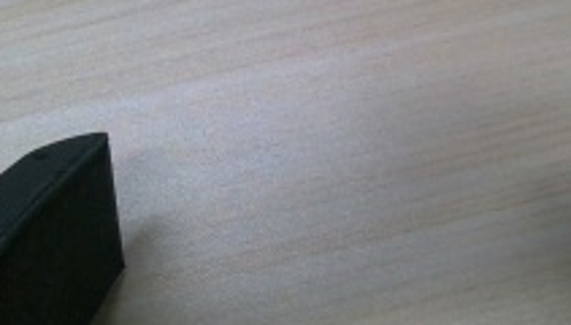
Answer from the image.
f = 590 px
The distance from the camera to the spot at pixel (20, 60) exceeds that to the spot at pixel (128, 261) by 0.02 m.
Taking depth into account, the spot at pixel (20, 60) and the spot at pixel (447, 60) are 0.10 m apart.
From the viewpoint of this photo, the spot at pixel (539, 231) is 0.12 m away.
